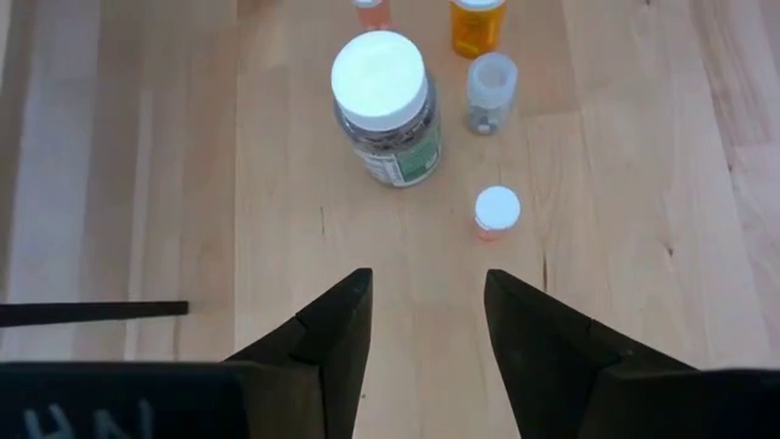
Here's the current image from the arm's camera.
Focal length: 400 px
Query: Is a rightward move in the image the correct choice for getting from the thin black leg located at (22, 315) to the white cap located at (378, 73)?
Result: Yes.
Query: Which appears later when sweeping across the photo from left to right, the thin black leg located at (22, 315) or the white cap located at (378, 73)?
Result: The white cap.
